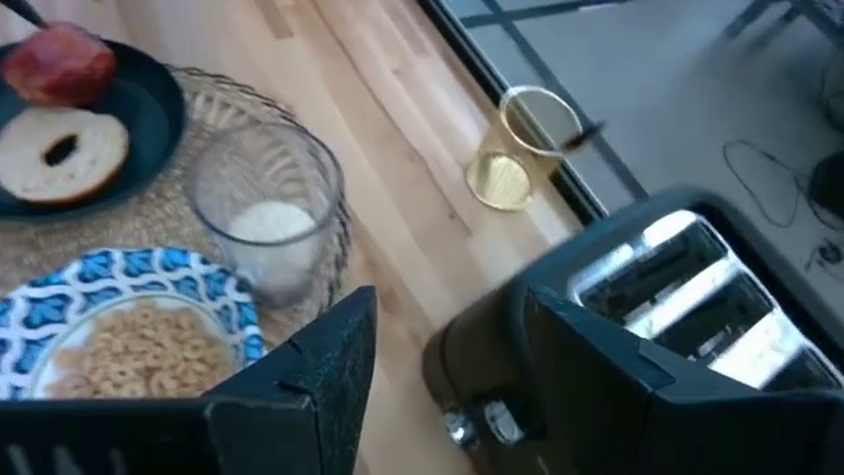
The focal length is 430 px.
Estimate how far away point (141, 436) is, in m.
0.034
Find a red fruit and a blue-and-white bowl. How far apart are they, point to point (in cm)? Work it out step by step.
Red fruit: at (60, 67), depth: about 35.1 cm
Blue-and-white bowl: at (50, 309), depth: about 29.5 cm
Gap across the image: about 19.5 cm
Depth gap = 35.1 - 29.5 = 5.6 cm
Straight-line distance = sqrt(gap across the image^2 + depth gap^2) = sqrt(19.5^2 + 5.6^2) = 20.3 cm
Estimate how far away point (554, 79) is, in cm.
187.9
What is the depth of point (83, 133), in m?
0.361
